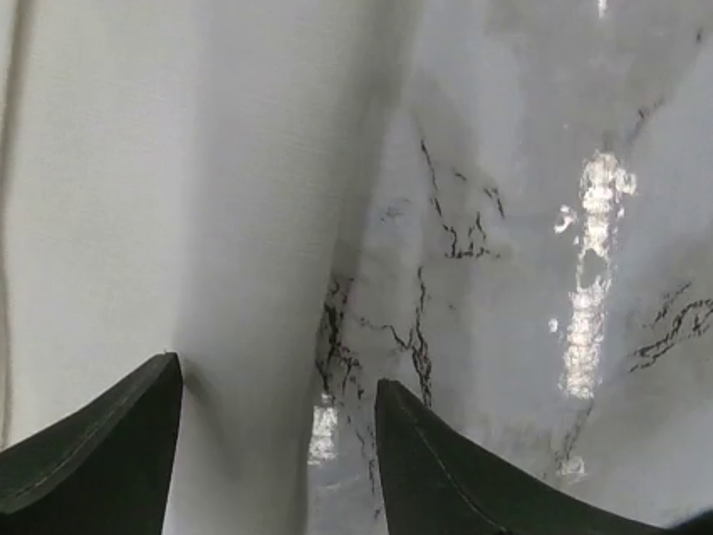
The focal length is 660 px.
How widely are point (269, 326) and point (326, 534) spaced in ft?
0.20

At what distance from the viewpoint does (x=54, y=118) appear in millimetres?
152

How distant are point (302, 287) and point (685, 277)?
8.3 centimetres

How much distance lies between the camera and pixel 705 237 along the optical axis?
0.471 feet

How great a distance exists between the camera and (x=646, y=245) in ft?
0.48

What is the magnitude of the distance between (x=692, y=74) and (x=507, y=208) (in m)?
0.04

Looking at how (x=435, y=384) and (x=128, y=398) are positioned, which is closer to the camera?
(x=128, y=398)

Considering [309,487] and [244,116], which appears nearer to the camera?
[244,116]

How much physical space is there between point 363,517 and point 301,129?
9.9cm

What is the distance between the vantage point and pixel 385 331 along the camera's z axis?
15.6cm

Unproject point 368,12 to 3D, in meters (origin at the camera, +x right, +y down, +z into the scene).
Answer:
(0.002, -0.053, 0.140)

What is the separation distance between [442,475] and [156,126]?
103 mm

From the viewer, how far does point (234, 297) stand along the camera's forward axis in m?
0.16

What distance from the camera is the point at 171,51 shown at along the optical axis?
146 mm

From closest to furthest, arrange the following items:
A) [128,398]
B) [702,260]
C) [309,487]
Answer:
[128,398] → [702,260] → [309,487]

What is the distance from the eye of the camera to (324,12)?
5.55 inches

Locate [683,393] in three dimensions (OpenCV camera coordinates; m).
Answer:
(0.073, 0.028, 0.152)

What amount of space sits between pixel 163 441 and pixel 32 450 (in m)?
0.05

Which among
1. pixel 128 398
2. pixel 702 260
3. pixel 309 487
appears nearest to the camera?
pixel 128 398

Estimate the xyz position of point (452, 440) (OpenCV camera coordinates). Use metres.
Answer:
(0.015, 0.027, 0.103)

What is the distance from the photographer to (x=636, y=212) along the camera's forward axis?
0.14m

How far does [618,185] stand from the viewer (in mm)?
143

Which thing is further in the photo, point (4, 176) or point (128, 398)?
point (4, 176)
